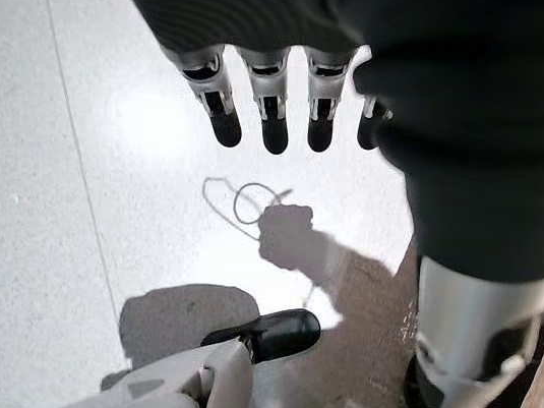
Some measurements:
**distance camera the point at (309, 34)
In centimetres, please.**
8.4 cm

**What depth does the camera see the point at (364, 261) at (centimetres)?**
53.1 cm

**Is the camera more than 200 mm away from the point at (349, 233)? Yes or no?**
yes

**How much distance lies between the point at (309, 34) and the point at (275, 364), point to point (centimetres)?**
50.9 cm

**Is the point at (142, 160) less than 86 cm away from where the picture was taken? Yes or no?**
yes

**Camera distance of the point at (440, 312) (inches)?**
3.3 in

